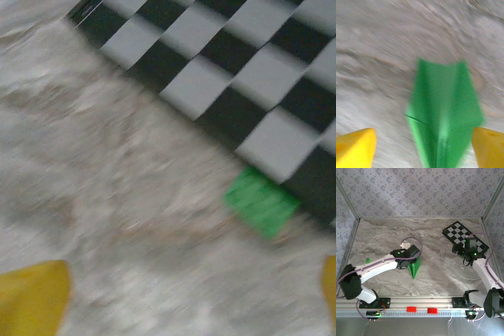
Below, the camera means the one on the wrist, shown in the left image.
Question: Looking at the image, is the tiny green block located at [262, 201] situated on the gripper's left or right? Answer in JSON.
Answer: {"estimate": "right"}

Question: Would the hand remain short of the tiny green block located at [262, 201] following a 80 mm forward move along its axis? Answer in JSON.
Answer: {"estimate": true}

